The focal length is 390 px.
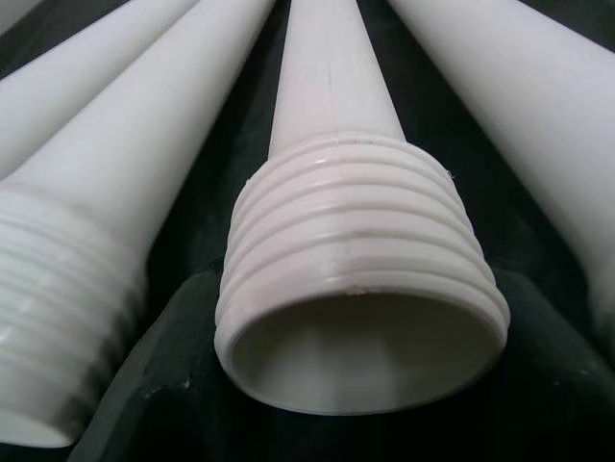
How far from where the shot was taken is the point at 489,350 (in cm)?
6.0

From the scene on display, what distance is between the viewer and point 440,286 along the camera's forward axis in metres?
0.05

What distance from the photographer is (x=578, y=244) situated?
8.4 cm

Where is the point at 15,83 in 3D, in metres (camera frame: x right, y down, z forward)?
(-0.091, -0.045, 0.121)

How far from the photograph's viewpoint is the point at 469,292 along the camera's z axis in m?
0.05

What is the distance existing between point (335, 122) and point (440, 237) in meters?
0.03

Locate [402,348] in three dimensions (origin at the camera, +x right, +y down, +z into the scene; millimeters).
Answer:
(17, 22, 70)

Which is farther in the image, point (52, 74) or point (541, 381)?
point (52, 74)

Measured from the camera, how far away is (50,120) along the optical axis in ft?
0.37

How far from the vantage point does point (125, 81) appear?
11.4 centimetres

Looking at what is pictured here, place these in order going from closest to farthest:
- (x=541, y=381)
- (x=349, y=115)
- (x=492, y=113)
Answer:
(x=541, y=381), (x=349, y=115), (x=492, y=113)

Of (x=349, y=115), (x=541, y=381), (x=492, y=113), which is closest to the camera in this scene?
(x=541, y=381)

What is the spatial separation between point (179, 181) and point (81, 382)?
56 millimetres

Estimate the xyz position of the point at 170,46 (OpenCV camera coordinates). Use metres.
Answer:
(-0.048, -0.062, 0.134)

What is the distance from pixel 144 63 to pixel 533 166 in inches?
4.69

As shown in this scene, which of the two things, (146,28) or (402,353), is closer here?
(402,353)

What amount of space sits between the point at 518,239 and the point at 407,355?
2.01 inches

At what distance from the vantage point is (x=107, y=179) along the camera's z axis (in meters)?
0.08

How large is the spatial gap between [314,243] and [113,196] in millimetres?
51

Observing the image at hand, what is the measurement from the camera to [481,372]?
0.205ft

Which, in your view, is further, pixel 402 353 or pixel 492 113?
pixel 492 113

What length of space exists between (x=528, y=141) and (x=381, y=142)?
0.191 ft

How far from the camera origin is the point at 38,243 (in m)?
0.07
